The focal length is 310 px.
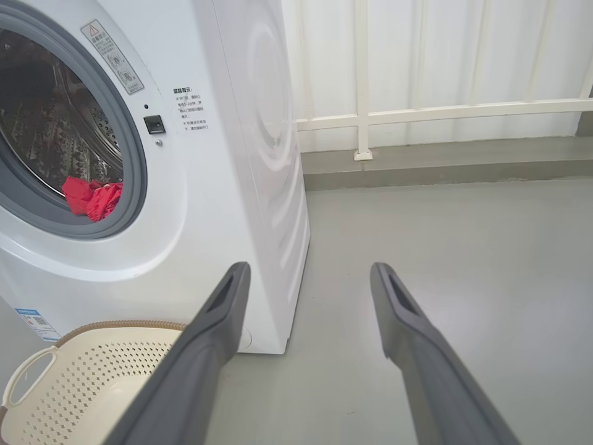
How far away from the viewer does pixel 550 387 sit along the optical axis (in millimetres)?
447

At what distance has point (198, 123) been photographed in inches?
13.56

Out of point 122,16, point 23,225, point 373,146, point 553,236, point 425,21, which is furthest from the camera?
point 373,146

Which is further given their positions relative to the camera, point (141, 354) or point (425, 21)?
point (425, 21)

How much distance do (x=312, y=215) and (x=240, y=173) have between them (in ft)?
2.25

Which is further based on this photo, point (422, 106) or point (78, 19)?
point (422, 106)

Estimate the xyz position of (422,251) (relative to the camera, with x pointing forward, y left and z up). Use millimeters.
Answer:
(796, -335, -77)

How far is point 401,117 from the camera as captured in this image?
1178mm

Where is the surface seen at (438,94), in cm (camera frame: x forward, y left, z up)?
(117.7, -53.9, 48.4)

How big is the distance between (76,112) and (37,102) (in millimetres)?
94

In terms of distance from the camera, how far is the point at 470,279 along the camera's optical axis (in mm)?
680

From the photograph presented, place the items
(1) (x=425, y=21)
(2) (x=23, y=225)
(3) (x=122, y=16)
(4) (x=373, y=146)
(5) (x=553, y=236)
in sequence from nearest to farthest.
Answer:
(3) (x=122, y=16) < (2) (x=23, y=225) < (5) (x=553, y=236) < (1) (x=425, y=21) < (4) (x=373, y=146)

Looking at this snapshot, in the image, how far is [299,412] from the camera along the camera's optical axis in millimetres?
480

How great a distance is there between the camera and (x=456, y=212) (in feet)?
3.04

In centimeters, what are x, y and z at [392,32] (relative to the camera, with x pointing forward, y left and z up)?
(109.6, -33.6, 66.3)

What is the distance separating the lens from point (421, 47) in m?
1.09

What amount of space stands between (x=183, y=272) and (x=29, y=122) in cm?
51.1

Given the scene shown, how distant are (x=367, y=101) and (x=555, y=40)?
0.68 meters

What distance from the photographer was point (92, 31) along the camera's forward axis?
0.33m

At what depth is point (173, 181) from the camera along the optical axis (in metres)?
0.41

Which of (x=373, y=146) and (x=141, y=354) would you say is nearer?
(x=141, y=354)

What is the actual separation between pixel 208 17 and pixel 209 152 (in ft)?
0.44

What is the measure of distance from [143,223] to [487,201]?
0.98m
